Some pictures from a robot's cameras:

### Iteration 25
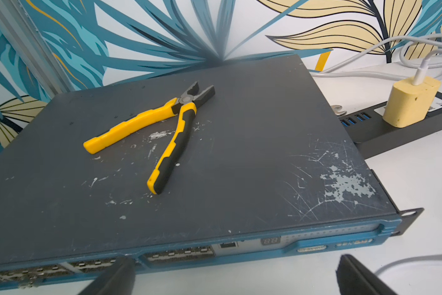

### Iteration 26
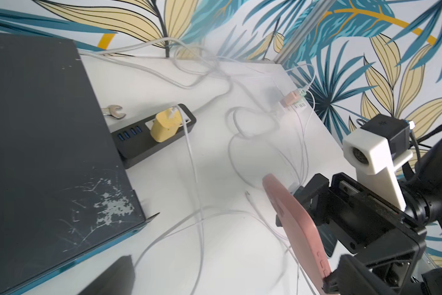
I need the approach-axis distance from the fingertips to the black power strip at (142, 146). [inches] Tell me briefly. I'd say 9.2 inches.
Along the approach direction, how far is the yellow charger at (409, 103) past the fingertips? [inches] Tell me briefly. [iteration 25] Close to 6.2 inches.
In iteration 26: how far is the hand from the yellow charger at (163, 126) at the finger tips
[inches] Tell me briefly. That's about 10.4 inches.
